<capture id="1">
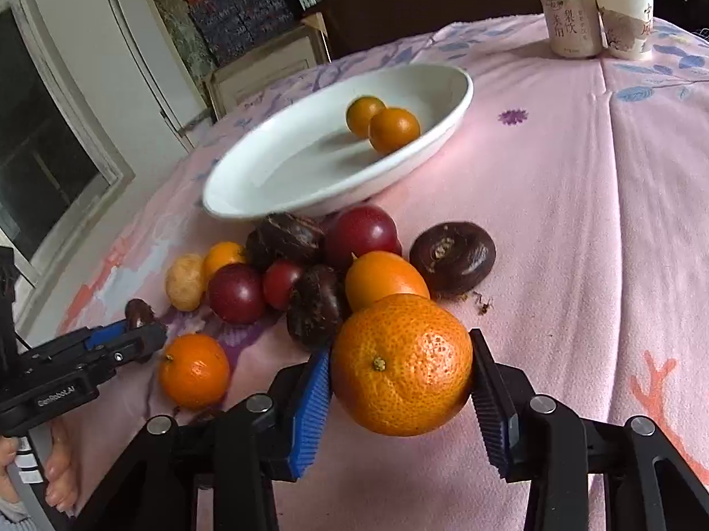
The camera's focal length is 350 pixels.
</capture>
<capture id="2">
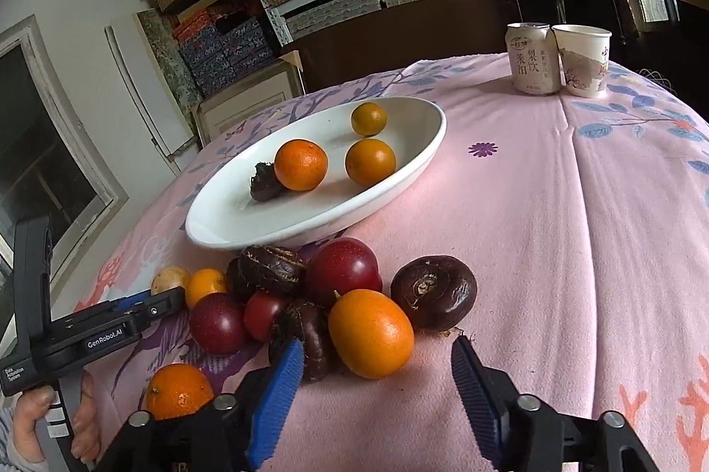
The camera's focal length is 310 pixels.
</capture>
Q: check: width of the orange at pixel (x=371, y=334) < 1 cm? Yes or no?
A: no
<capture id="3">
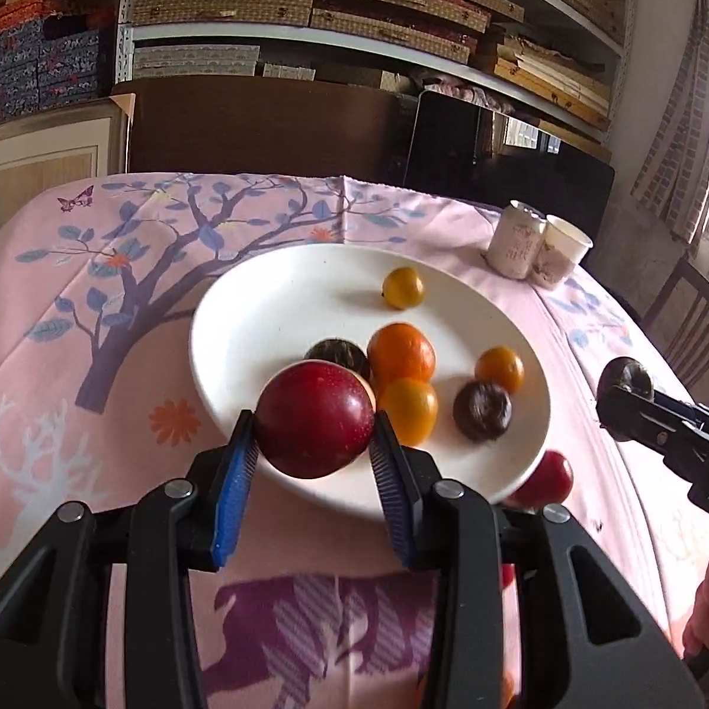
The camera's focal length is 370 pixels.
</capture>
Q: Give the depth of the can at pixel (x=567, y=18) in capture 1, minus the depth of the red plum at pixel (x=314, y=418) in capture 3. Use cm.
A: 18.0
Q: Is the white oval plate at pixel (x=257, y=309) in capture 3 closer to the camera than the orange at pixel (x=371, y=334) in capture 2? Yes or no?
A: no
